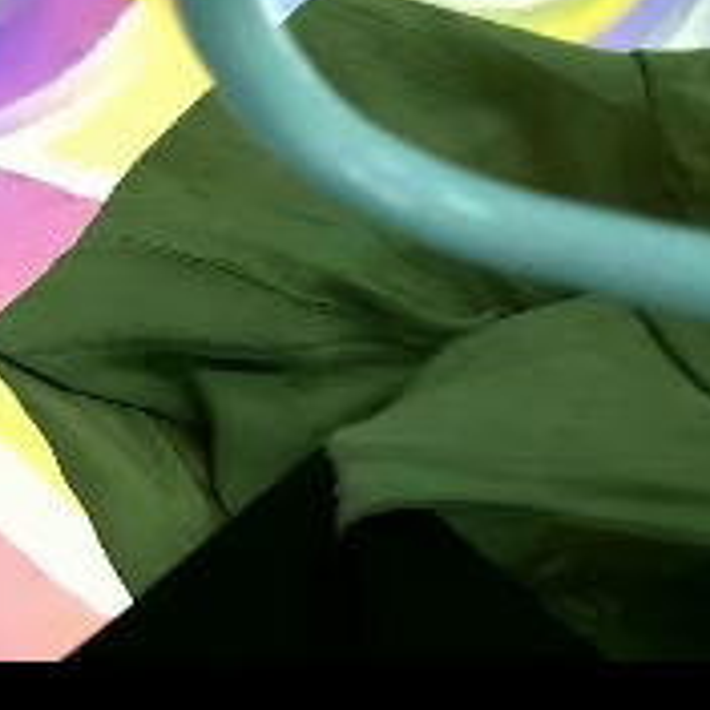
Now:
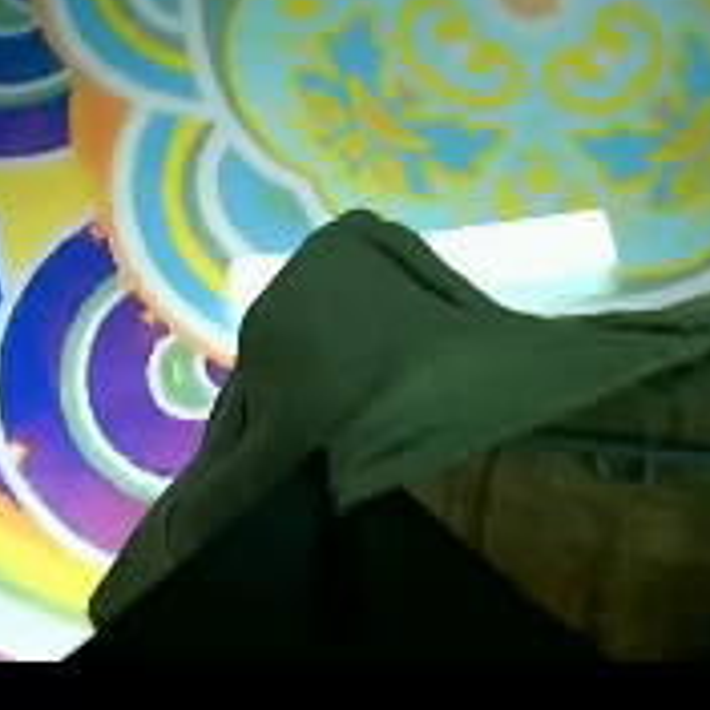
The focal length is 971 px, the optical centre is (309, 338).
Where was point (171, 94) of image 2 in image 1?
out of view
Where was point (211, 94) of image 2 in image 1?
out of view
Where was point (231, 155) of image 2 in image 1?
out of view
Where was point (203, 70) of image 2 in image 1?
out of view
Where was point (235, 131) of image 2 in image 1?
out of view
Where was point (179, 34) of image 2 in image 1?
out of view
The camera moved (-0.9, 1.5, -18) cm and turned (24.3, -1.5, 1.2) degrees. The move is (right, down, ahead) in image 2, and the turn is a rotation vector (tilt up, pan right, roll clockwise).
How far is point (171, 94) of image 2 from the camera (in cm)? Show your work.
In image 1: out of view, so can't triangulate
Depth by eye ≈ 48.9 cm
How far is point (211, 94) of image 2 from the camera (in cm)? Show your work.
In image 1: out of view, so can't triangulate
Depth by eye ≈ 49.2 cm
